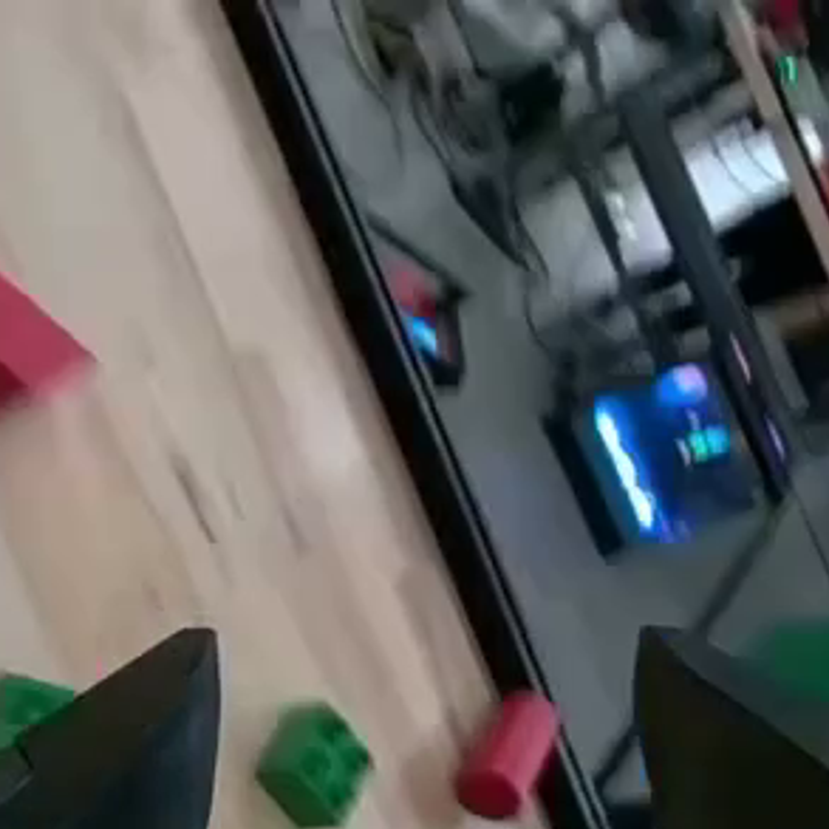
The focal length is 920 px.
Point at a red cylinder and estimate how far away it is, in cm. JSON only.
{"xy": [507, 759], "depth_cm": 40.3}
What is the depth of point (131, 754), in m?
0.077
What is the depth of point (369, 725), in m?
0.376
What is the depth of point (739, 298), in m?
2.767
